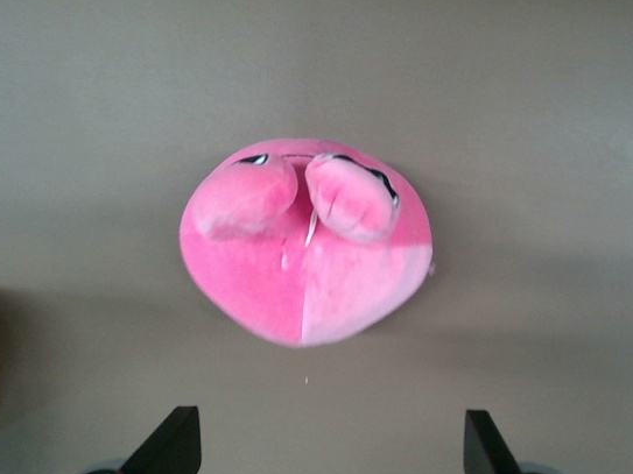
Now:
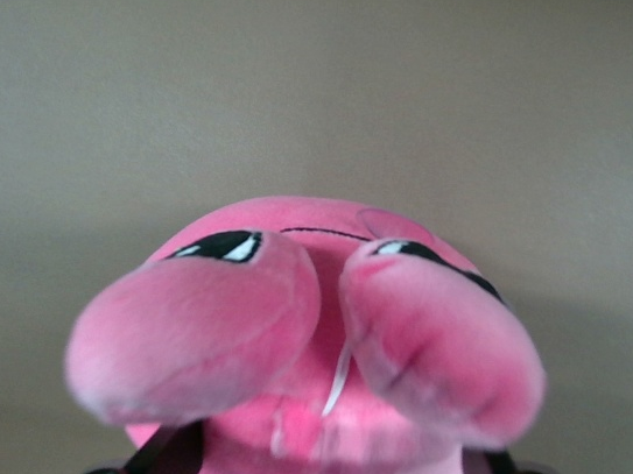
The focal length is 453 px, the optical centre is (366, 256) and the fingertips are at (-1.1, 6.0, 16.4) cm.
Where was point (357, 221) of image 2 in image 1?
[318, 148]
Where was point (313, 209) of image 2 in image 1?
[295, 144]
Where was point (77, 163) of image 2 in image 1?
[136, 128]
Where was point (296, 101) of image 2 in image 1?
[282, 74]
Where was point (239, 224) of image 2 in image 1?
[254, 157]
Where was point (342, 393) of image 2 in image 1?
[314, 234]
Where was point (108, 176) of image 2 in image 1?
[159, 136]
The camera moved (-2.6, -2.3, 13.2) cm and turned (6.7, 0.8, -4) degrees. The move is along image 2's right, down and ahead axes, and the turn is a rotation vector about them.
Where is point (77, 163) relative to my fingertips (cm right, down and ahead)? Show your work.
Same point in image 1: (136, 128)
Lens distortion: small
With the camera's turn undone = (136, 128) rotated by (-6.7, -0.8, 4) degrees = (142, 167)
Shift in x = 142 − 77 = 65 px
Pixels from centre = 142 − 366 = -224 px
Depth = (focal length × move right − pixels from centre × move ahead) ÷ shift = (453 × (-2.6) − (-224) × 13.2) ÷ 65 = (-1177.8 − (-2956.8)) ÷ 65 = 1779 ÷ 65 = 27.4 cm
Right of the camera ≈ -17.7 cm
Down from the camera ≈ -5.7 cm
Offset = (right, down, depth) − fingertips = (-17.7, -5.7, 27.4) − (-1.1, 6.0, 16.4) = (-16.6, -11.7, 11.0) cm
If I closed now, would that point be between the fingertips? no
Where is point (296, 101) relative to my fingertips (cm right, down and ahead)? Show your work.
Same point in image 1: (282, 74)
Lens distortion: small
With the camera's turn undone = (282, 74) rotated by (-6.7, -0.8, 4) degrees = (290, 127)
Shift in y = 127 − 101 = 26 px
Pixels from centre = 127 − 256 = -129 px
Depth = (focal length × move down − pixels from centre × move ahead) ÷ shift = (453 × (-2.3) − (-129) × 13.2) ÷ 26 = (-1041.9 − (-1702.8)) ÷ 26 = 660.9 ÷ 26 = 25.4 cm
Right of the camera = (x − centre x) × depth ÷ focal length = (296 − 366) × 25.4 ÷ 453 = -3.9 cm
Down from the camera = (y − centre y) × depth ÷ focal length = (101 − 256) × 25.4 ÷ 453 = -8.7 cm
Offset = (right, down, depth) − fingertips = (-3.9, -8.7, 25.4) − (-1.1, 6.0, 16.4) = (-2.8, -14.7, 9.0) cm
If I closed now, would that point be between the fingertips? no
